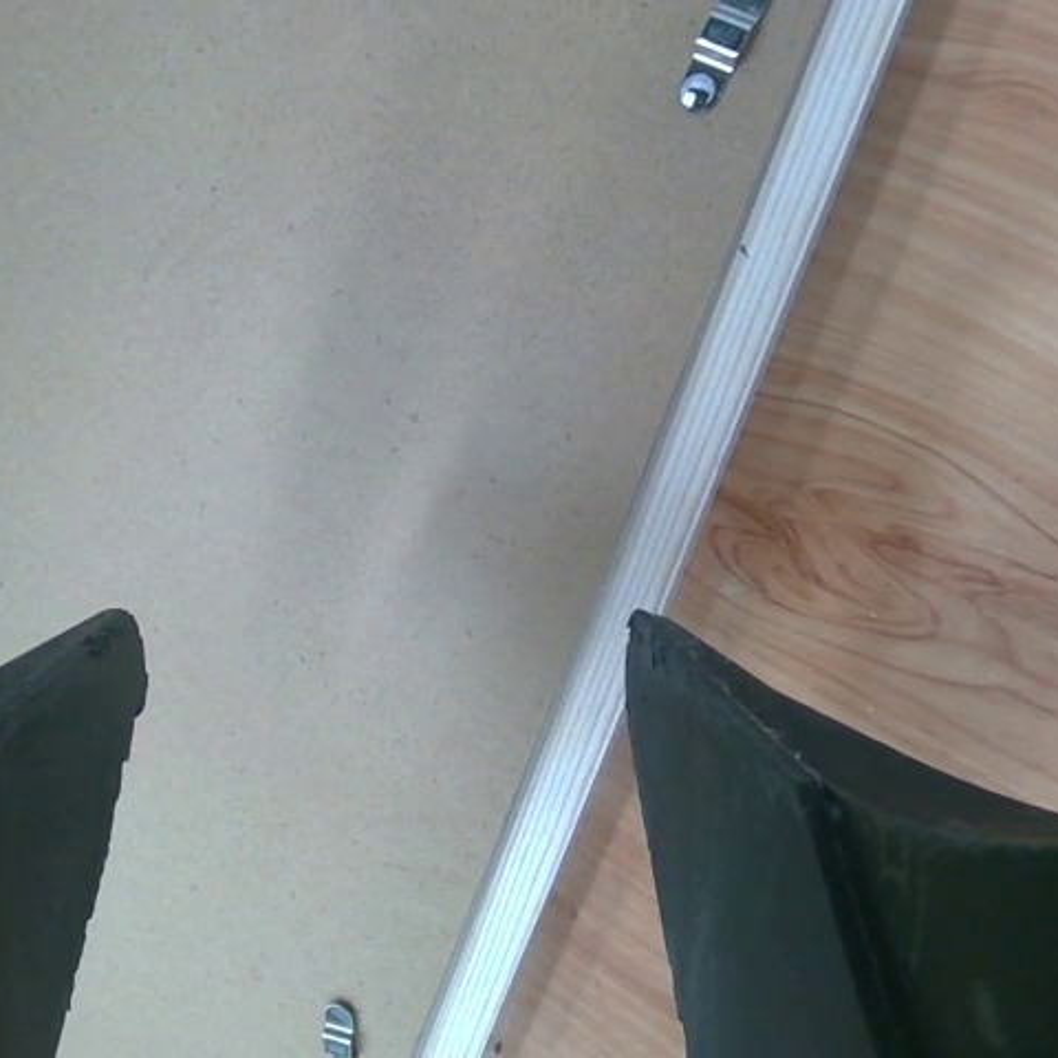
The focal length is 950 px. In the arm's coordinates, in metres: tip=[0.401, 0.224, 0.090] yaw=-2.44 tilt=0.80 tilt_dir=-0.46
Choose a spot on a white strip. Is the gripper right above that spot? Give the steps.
White strip: pixel (849, 56)
Going straight down, the gripper lands at: (506, 556)
Error right in the image ≈ 0.066 m
Error up in the image ≈ 0.096 m
Image right, in the arm's axes = (cos(yaw), sin(yaw)) = (cos(-2.44), sin(-2.44)) = (-0.764, -0.645)
Image up, in the arm's axes = (-sin(yaw), cos(yaw)) = (0.645, -0.764)
Move = error right × image right + error up × image up = 0.066 × (-0.764, -0.645) + 0.096 × (0.645, -0.764) = (0.011, -0.116) m
New position = tip + move = (0.401, 0.224) + (0.011, -0.116) = (0.412, 0.108) m
Length of the move = √(0.011² + (-0.116)²) = 0.117 m
Lined up (within 0.02 m)? 0.117 ≥ 0.02, so no
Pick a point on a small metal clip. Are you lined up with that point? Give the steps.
Small metal clip: pixel (708, 60)
Going straight down, the gripper lands at: (506, 556)
Error right in the image ≈ 0.042 m
Error up in the image ≈ 0.098 m
Image right, in the arm's axes = (cos(yaw), sin(yaw)) = (cos(-2.44), sin(-2.44)) = (-0.764, -0.645)
Image up, in the arm's axes = (-sin(yaw), cos(yaw)) = (0.645, -0.764)
Move = error right × image right + error up × image up = 0.042 × (-0.764, -0.645) + 0.098 × (0.645, -0.764) = (0.031, -0.102) m
New position = tip + move = (0.401, 0.224) + (0.031, -0.102) = (0.432, 0.122) m
Length of the move = √(0.031² + (-0.102)²) = 0.107 m
Lined up (within 0.02 m)? 0.107 ≥ 0.02, so no
